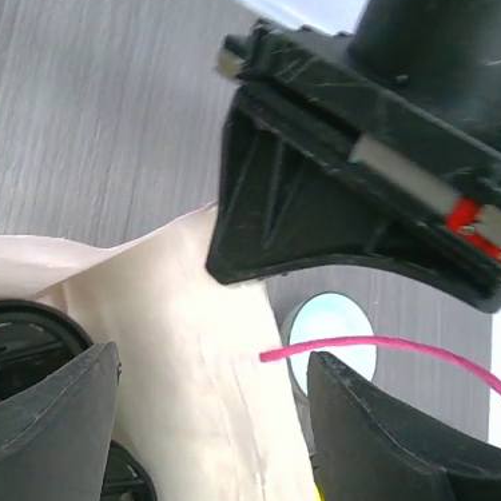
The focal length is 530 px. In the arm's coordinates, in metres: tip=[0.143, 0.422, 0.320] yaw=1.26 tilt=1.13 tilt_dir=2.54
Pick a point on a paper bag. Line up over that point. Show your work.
Paper bag: pixel (207, 417)
Where the gripper would land: (13, 380)
Gap right in the picture ≈ 0.053 m
Gap up in the picture ≈ -0.021 m
Picture right, in the arm's axes = (cos(yaw), sin(yaw)) = (cos(1.26), sin(1.26)) = (0.306, 0.952)
Picture up, in the arm's axes = (-sin(yaw), cos(yaw)) = (-0.952, 0.306)
Move = gap right · picture right + gap up · picture up = 0.053 · (0.306, 0.952) + (-0.021) · (-0.952, 0.306) = (0.036, 0.044) m
New position = tip + move = (0.143, 0.422) + (0.036, 0.044) = (0.179, 0.466) m
Distance to move = √(0.036² + 0.044²) = 0.057 m
Lined up to begin with (within 0.02 m)? 0.057 ≥ 0.02, so no
